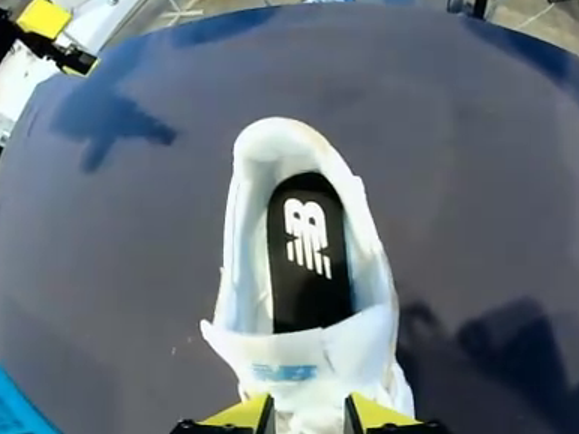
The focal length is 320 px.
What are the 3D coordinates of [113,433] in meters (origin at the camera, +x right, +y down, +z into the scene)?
(-0.205, 0.226, 0.252)

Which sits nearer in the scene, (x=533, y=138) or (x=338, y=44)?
(x=533, y=138)

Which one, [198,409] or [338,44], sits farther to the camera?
[338,44]

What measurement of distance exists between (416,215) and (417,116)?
0.333 ft

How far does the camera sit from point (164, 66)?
406 mm

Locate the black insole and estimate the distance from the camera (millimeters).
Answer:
(309, 244), 219 millimeters

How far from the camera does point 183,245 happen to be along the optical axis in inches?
11.55

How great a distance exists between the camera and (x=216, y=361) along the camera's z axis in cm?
24.8

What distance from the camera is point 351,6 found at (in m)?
0.353

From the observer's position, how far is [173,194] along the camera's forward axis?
317mm

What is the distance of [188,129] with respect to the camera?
13.48 inches

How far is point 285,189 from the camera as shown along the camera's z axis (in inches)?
8.93

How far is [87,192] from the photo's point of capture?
0.367m

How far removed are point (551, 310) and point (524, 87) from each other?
0.235 m

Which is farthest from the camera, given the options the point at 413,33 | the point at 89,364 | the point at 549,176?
the point at 413,33

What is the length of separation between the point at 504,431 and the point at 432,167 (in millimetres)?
234

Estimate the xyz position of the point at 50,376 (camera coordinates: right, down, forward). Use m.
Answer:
(-0.335, 0.194, 0.301)

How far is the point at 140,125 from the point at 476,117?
388mm

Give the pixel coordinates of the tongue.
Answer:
[300, 364]
